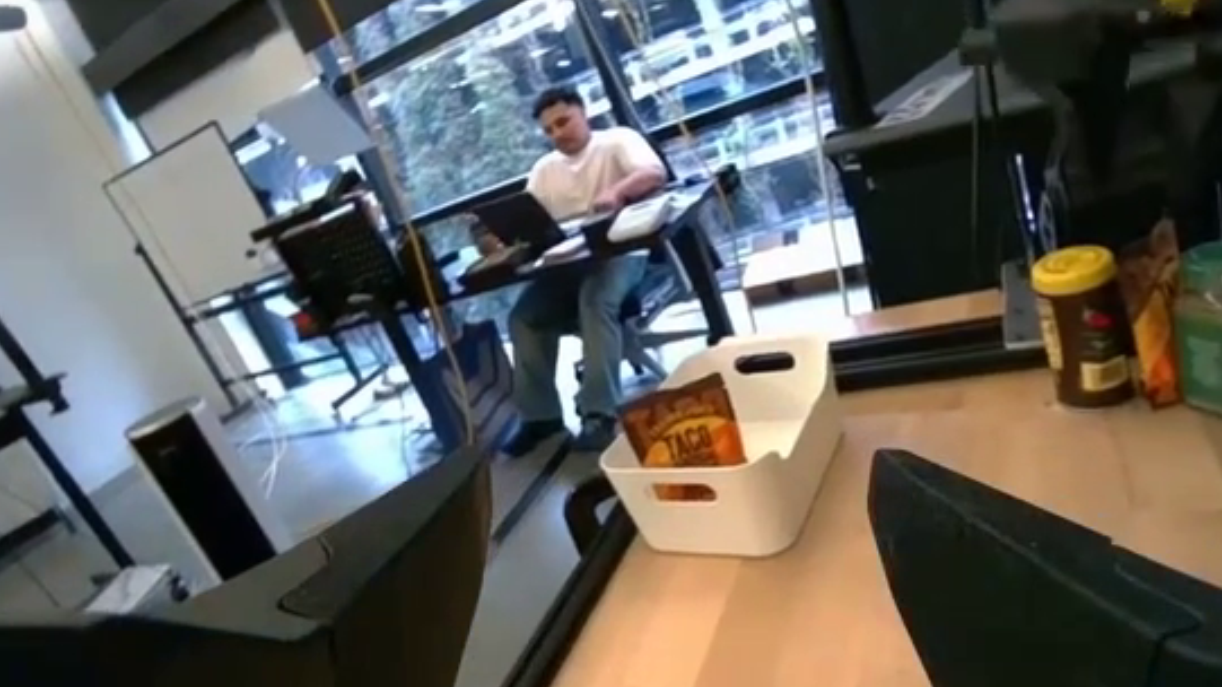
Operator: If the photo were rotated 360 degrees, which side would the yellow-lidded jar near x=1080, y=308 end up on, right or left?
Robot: Right.
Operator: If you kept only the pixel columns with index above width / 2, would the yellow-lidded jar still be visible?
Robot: Yes.
